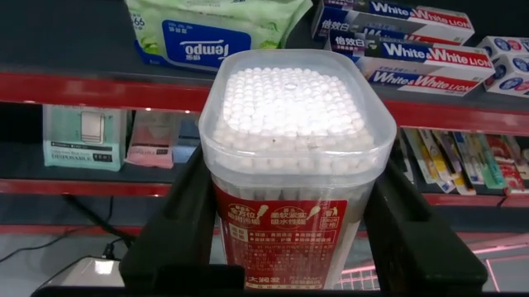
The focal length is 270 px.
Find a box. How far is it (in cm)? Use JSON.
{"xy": [425, 24], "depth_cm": 38.5}
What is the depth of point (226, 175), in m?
0.088
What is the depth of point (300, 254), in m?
0.107
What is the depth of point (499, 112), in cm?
40.8
